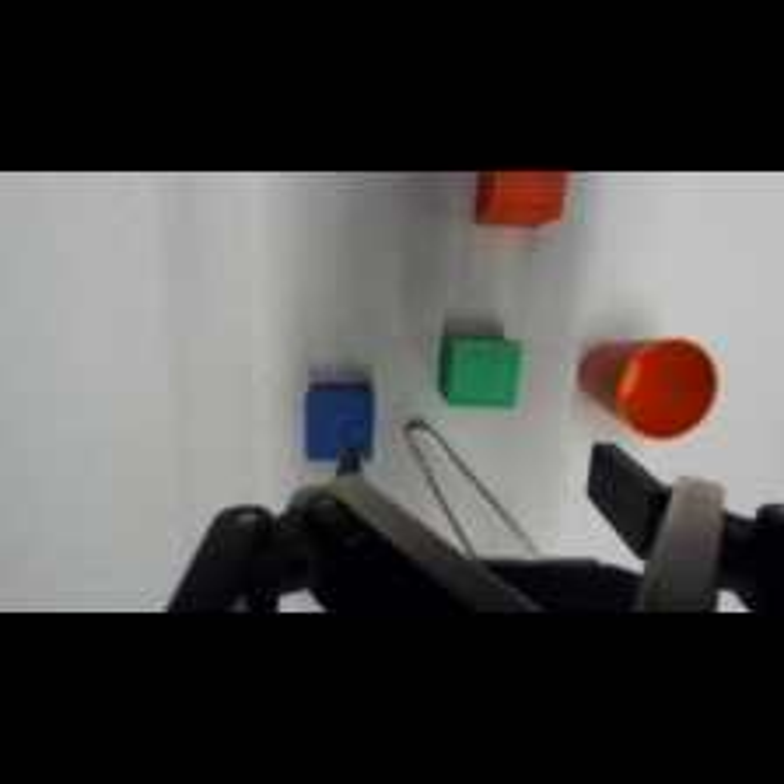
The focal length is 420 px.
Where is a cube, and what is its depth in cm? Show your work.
Location: (474, 372)
Endpoints: (443, 368), (520, 377)
Span in pixels = sqrt((520 - 443)^2 + (377 - 368)^2) = 78 px
Real span ≈ 6.2 cm
Distance = focal length * real span / span in pixels = 420 * 6.2 / 78 = 33.4 cm
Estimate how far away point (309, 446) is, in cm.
34.1
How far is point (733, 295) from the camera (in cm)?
39.4
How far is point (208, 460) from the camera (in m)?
0.389
